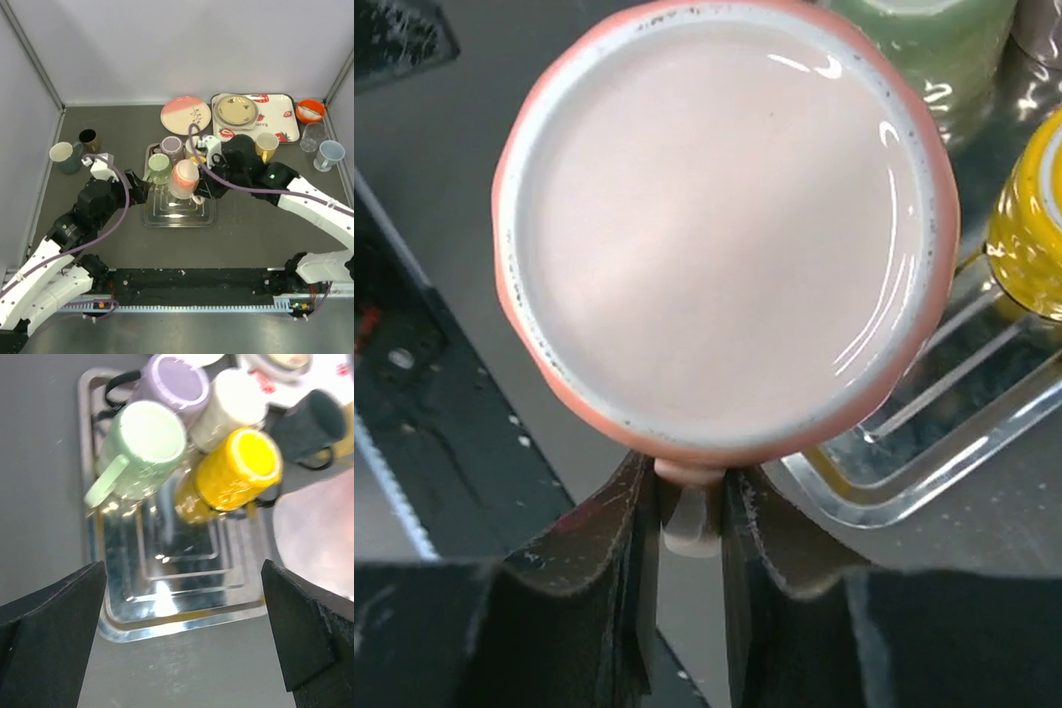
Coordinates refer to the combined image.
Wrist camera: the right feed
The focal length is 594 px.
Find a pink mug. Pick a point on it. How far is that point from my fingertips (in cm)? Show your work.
Where the fingertips would meet: pixel (694, 448), depth: about 14.9 cm
Pink mug: pixel (726, 227), depth: about 9.0 cm
Forward = object depth - fingertip depth = 9.0 - 14.9 = -5.9 cm
Right of the fingertips: about 0.6 cm
Down from the fingertips: about -4.2 cm
Straight-line distance = sqrt(forward^2 + right^2 + down^2) = sqrt((-5.9)^2 + 0.6^2 + (-4.2)^2) = 7.3 cm
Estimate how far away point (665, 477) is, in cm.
11.6
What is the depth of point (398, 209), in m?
0.462
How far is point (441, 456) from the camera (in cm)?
43.2
